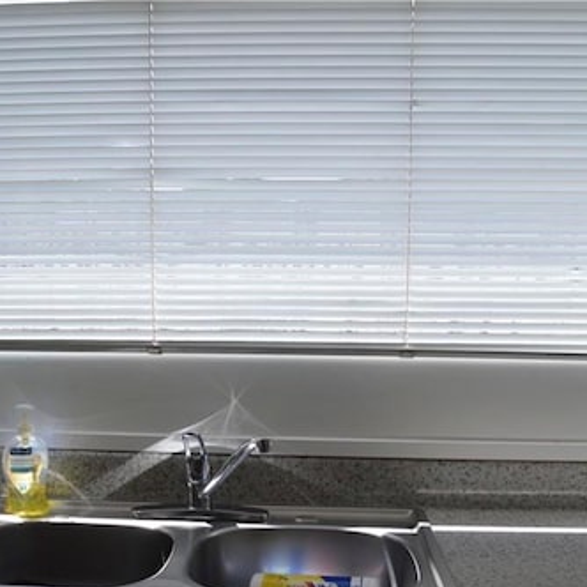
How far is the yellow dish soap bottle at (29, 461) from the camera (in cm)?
182.2
